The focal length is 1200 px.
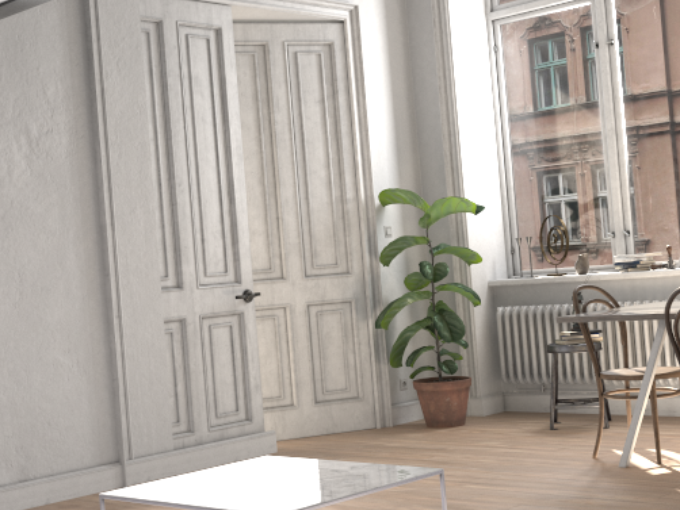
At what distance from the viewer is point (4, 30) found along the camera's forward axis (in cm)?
618

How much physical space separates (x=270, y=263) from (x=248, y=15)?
1.65 metres

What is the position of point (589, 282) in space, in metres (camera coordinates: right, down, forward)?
(1.67, 0.18, 8.35)

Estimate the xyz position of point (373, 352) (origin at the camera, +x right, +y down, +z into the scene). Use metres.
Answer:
(0.22, 0.67, 8.31)

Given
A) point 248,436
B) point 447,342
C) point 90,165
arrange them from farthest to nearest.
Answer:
point 447,342
point 248,436
point 90,165

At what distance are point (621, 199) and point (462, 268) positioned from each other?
1160 millimetres

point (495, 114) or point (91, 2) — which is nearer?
point (91, 2)

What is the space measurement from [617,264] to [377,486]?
465 centimetres

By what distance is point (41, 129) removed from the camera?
20.7 feet

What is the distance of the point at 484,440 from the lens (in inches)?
294

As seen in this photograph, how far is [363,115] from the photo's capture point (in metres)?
8.37

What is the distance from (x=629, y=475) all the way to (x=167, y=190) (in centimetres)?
299

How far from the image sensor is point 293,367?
8053 mm

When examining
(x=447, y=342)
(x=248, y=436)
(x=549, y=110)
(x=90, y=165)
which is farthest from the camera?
(x=549, y=110)

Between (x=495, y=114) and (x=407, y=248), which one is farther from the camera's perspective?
(x=495, y=114)

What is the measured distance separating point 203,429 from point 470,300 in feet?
7.05

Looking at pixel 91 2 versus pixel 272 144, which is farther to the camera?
pixel 272 144

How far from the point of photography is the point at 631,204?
27.5ft

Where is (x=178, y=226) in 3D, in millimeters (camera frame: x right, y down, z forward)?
(-956, -168, 7047)

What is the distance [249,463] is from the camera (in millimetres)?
4594

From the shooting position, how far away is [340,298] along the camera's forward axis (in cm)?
824

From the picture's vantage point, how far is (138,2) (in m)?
6.91

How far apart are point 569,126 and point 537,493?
3.63 meters
